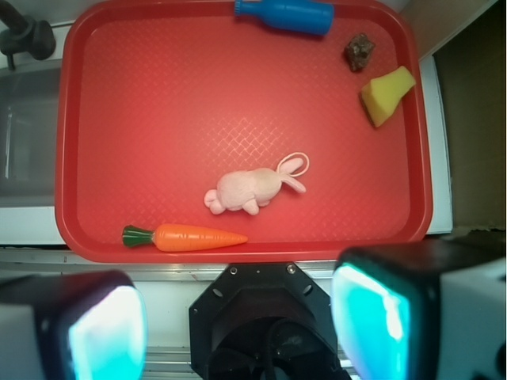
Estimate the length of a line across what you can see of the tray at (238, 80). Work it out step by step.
Actual size: about 40.7 cm
Edge pixels: (58, 131), (426, 131)
Size in the image = 426 - 58 = 368 px
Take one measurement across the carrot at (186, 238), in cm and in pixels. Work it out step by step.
Actual size: about 12.4 cm
Edge pixels: (122, 238), (246, 238)
Size in the image = 246 - 122 = 124 px
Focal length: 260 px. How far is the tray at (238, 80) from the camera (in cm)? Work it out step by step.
Depth = focal length * actual size / size in the image = 260 * 40.7 / 368 = 28.8 cm
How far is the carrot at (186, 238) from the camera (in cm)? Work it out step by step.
Depth = focal length * actual size / size in the image = 260 * 12.4 / 124 = 26.0 cm
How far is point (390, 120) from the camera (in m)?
0.294
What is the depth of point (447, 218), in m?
0.294
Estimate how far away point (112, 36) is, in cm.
29.5
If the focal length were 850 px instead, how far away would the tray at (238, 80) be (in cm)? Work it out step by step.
Depth = focal length * actual size / size in the image = 850 * 40.7 / 368 = 94.0 cm
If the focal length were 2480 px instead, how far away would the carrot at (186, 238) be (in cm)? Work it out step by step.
Depth = focal length * actual size / size in the image = 2480 * 12.4 / 124 = 248.0 cm
